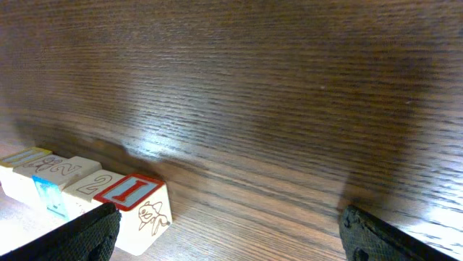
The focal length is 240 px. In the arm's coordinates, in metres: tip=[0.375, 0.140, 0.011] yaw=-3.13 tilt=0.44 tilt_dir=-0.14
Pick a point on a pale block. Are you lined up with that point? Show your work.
Pale block: at (139, 196)
Going straight down, the gripper lands at: (250, 184)
Gap right in the image ≈ -0.059 m
Gap up in the image ≈ -0.014 m
Image right, in the arm's axes = (cos(yaw), sin(yaw)) = (cos(-3.13), sin(-3.13)) = (-1.000, -0.012)
Image up, in the arm's axes = (-sin(yaw), cos(yaw)) = (0.012, -1.000)
Move = gap right · image right + gap up · image up = -0.059 · (-1.000, -0.012) + (-0.014) · (0.012, -1.000) = (0.059, 0.015) m
New position = tip + move = (0.375, 0.140) + (0.059, 0.015) = (0.434, 0.155) m
Length of the move = √(0.059² + 0.015²) = 0.061 m
Lined up (within 0.02 m)? 0.061 ≥ 0.02, so no
